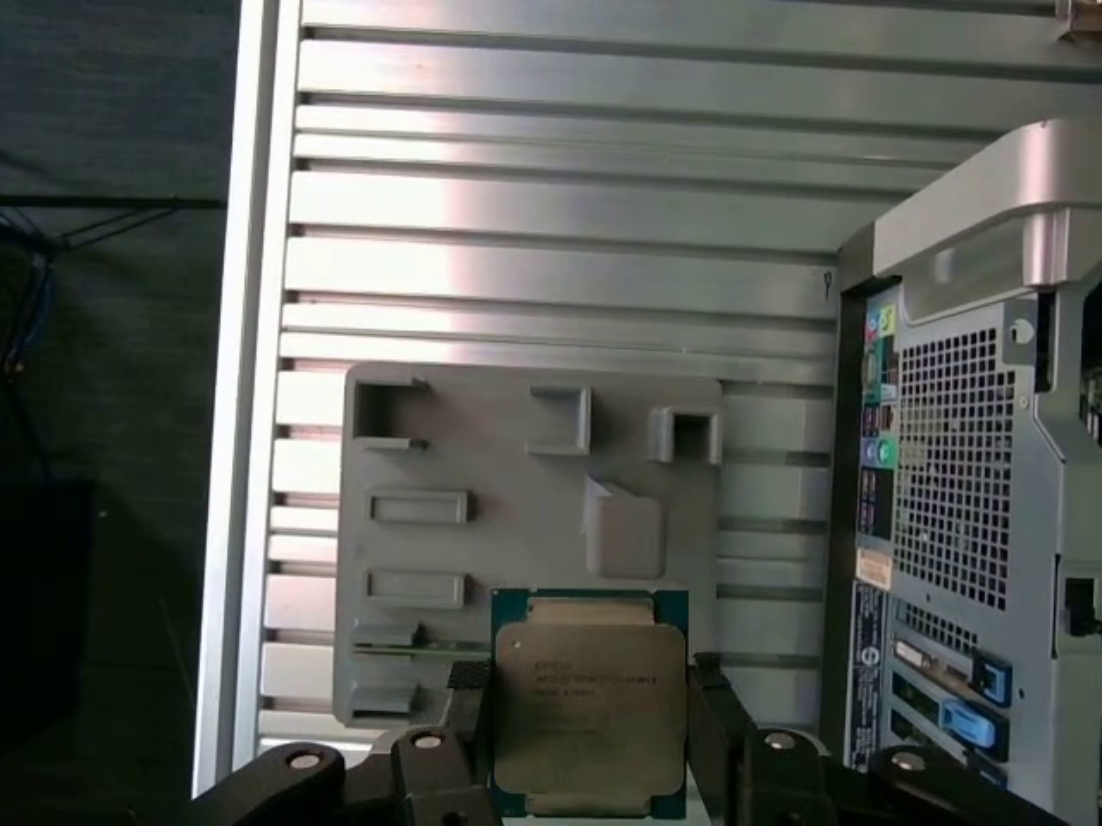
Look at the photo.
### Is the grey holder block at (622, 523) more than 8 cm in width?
No

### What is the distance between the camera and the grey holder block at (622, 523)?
25.4 cm

